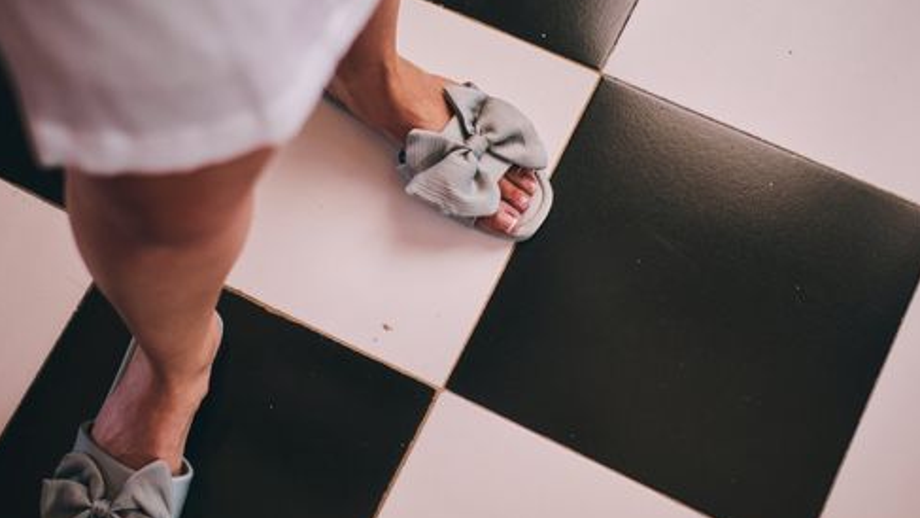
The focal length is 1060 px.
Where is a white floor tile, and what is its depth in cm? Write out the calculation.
Position in the image: (386, 231)
Edge pixels: (314, 326), (514, 42)
Apparent size = sqrt((514 - 314)**2 + (326 - 42)**2) = 347 px
Actual size ~ 28.4 cm
Depth = focal length * actual size / apparent size = 1060 * 28.4 / 347 = 86.8 cm
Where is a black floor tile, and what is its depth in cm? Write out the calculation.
Position in the image: (699, 314)
Edge pixels: (514, 258), (881, 363)
Apparent size = sqrt((881 - 514)**2 + (363 - 258)**2) = 382 px
Actual size ~ 30.7 cm
Depth = focal length * actual size / apparent size = 1060 * 30.7 / 382 = 85.2 cm
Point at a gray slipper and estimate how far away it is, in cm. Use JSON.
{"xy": [108, 515], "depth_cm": 75.8}
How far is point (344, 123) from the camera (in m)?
0.894
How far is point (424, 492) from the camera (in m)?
0.815
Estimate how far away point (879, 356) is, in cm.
83.8
